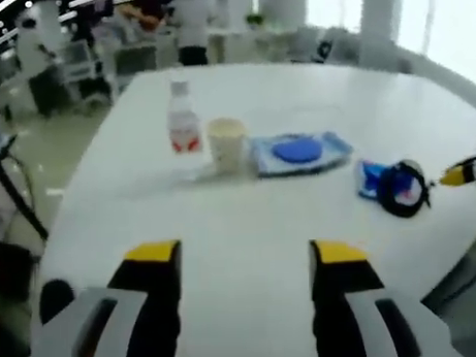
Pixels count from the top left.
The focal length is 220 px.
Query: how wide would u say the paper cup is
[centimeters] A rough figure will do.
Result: 5
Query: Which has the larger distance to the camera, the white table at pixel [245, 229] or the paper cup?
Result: paper cup
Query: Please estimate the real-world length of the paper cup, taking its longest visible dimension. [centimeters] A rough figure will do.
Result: 10
